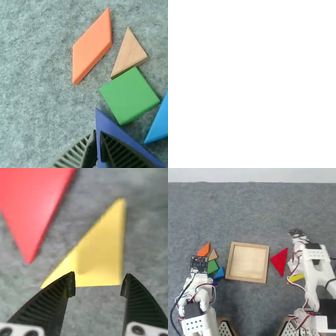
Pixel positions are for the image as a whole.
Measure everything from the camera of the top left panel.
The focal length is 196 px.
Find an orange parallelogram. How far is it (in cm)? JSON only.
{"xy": [91, 45], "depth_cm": 17.2}
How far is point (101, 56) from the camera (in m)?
0.168
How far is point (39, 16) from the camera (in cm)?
19.4
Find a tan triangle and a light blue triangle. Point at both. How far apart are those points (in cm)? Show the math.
Tan triangle: pixel (128, 53), depth ≈ 16.2 cm
Light blue triangle: pixel (167, 119), depth ≈ 13.7 cm
Gap across the image ≈ 5.8 cm
Depth gap = 16.2 - 13.7 = 2.5 cm
Straight-line distance = √(gap across the image² + depth gap²) = √(5.8² + 2.5²) = 6.3 cm
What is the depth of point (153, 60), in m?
0.167
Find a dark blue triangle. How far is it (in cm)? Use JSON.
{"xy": [118, 133], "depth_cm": 13.7}
